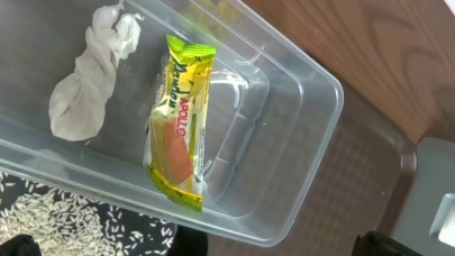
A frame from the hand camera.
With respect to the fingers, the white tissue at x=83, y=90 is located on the left.
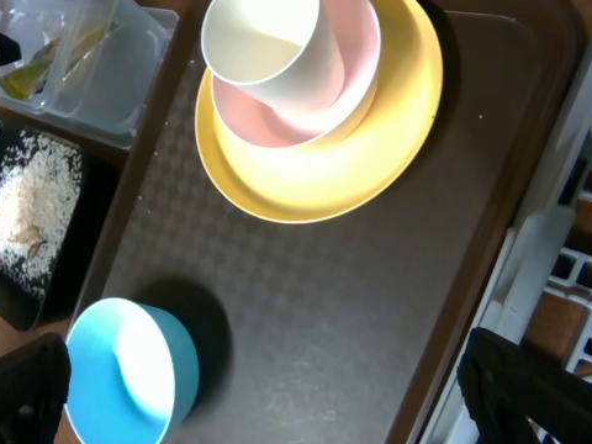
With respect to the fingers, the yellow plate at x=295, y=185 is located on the right.
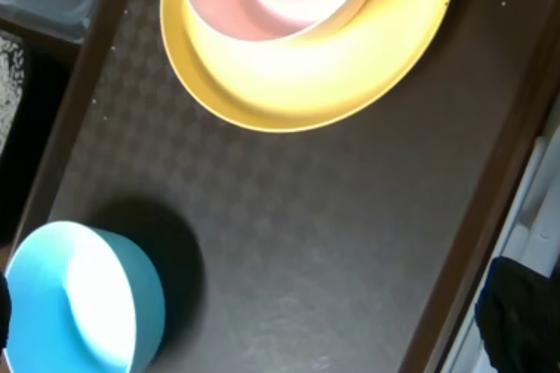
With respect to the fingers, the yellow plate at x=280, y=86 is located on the right.
